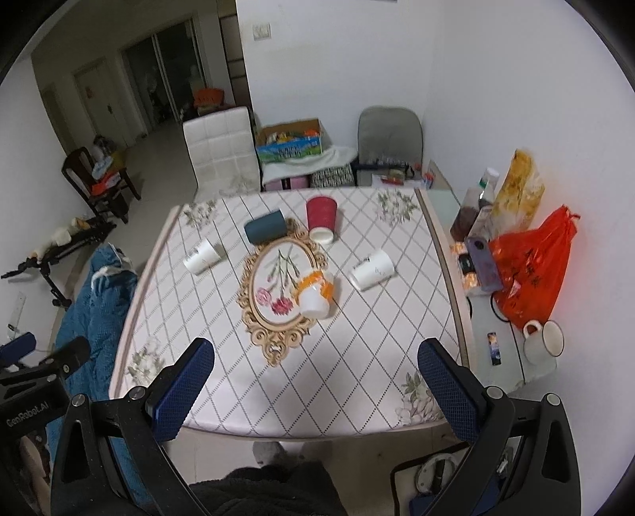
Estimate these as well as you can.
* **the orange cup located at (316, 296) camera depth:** 48.2 cm
